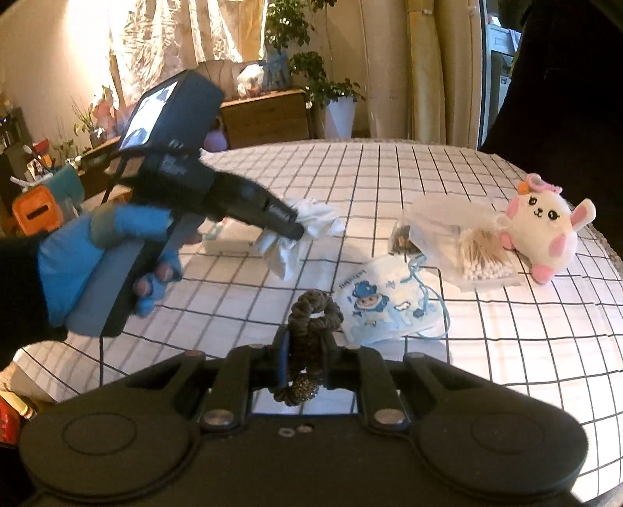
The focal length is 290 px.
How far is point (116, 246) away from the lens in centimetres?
14.7

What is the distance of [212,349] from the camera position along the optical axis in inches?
10.17

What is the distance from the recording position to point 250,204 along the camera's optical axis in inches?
7.14

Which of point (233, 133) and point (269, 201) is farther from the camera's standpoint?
point (233, 133)

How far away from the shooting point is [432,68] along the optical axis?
121.8 cm

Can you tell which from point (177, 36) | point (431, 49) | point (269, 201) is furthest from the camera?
point (177, 36)

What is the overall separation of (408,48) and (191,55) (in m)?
1.38

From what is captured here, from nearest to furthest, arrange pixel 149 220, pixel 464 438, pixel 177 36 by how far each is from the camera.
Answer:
pixel 464 438
pixel 149 220
pixel 177 36

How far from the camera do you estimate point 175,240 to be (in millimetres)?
188

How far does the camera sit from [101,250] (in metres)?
0.14

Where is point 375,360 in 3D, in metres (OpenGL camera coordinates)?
(0.021, -0.029, -0.085)

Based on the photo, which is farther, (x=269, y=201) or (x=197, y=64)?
(x=197, y=64)

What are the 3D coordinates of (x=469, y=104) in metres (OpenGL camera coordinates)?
(0.912, 0.902, -1.248)

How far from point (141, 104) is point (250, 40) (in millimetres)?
1905

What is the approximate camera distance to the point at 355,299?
27.7 centimetres

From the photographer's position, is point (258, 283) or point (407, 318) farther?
point (258, 283)

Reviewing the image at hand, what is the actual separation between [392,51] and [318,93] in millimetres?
536

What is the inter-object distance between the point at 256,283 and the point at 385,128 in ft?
5.60

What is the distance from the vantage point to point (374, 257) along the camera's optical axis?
327mm

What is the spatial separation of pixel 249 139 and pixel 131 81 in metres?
1.05

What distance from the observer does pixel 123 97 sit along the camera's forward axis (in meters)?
1.53

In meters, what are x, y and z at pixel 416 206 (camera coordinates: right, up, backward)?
(0.144, 0.078, -0.356)

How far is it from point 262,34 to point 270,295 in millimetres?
1874
